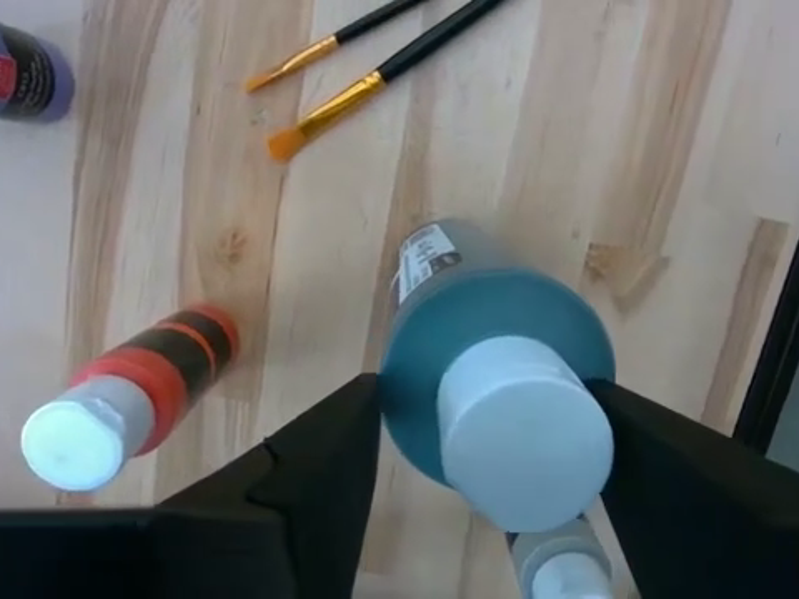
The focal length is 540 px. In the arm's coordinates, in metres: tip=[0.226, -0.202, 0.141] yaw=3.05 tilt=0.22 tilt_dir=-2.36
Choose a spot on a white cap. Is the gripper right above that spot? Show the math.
White cap: at (526, 440)
Spot straight below the gripper: (484, 398)
Gap right in the image: about 0.000 m
Gap up in the image: about 0.004 m
Image right, in the arm's axes = (cos(yaw), sin(yaw)) = (cos(3.05), sin(3.05)) = (-0.996, 0.091)
Image up, in the arm's axes = (-sin(yaw), cos(yaw)) = (-0.091, -0.996)
Move = gap right * image right + gap up * image up = 0.000 * (-0.996, 0.091) + 0.004 * (-0.091, -0.996) = (0.000, -0.004) m
Target = tip + move = (0.226, -0.202) + (0.000, -0.004) = (0.226, -0.206) m
Length of the move = sqrt(0.000^2 + (-0.004)^2) = 0.004 m
Lined up (within 0.02 m)? 0.004 < 0.02, so yes
